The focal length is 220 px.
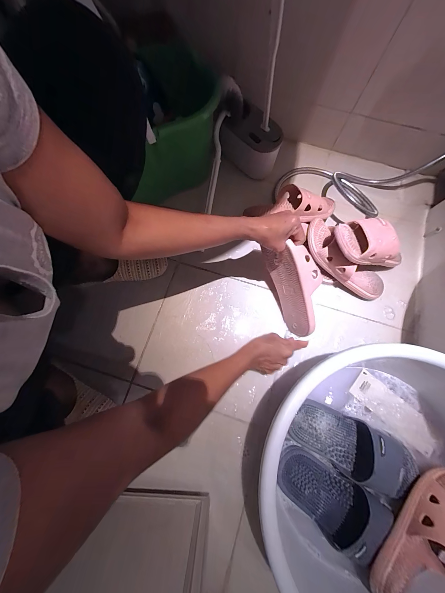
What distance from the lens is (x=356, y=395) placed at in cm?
45.0

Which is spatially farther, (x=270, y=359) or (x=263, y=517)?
(x=270, y=359)

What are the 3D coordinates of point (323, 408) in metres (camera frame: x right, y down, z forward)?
(0.203, 0.223, 0.437)

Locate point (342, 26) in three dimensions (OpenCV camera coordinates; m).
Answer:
(0.215, -0.483, 0.390)

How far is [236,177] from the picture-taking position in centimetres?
61.8

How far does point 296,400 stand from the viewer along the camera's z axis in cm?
34.9

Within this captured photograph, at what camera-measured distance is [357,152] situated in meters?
0.62

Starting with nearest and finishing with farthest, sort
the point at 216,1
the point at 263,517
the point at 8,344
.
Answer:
the point at 8,344
the point at 263,517
the point at 216,1

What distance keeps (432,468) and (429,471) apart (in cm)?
1.0

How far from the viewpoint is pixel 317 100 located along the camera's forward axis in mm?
538

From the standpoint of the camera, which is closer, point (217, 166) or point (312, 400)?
point (312, 400)

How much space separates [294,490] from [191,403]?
0.28 metres

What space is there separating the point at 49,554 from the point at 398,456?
1.722ft

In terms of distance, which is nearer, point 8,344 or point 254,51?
point 8,344

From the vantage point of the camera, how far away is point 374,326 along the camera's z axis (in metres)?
0.51

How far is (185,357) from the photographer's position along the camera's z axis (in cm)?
49.4

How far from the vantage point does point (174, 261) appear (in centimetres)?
55.3

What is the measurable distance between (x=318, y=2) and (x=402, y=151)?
388mm

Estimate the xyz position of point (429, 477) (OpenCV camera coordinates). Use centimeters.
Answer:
(37.9, 33.1, 39.9)

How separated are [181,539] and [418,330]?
627mm

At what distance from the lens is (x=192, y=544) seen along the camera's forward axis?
0.32 meters

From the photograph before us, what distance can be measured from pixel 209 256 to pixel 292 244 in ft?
0.71

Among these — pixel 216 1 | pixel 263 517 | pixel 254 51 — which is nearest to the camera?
pixel 263 517
